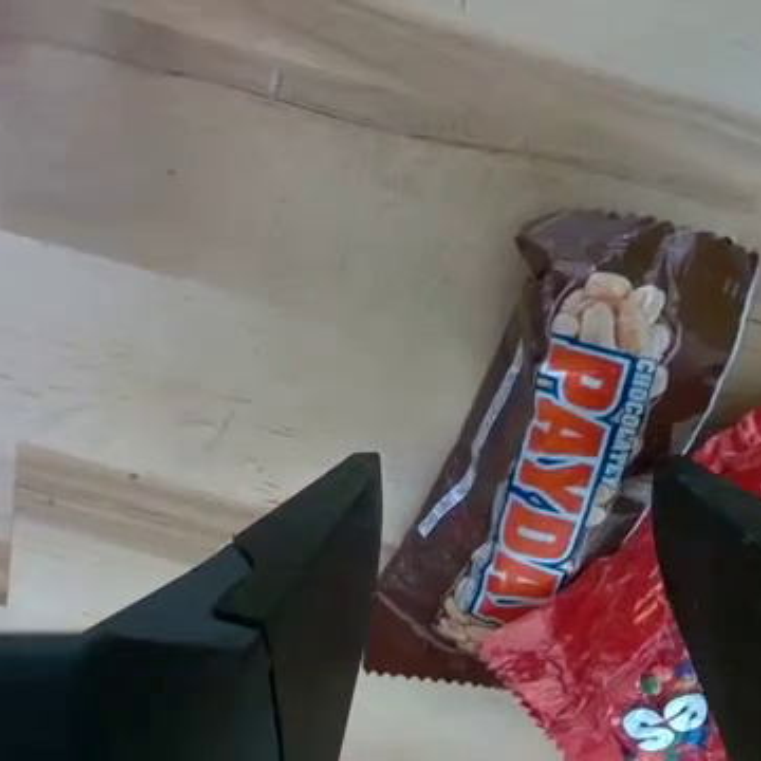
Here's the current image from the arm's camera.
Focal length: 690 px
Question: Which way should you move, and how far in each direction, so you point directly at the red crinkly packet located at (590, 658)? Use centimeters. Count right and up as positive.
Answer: (+1.3, -4.3)

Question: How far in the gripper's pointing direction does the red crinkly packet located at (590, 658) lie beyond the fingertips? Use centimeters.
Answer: 1.0

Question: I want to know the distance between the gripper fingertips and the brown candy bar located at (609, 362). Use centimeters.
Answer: 2.4

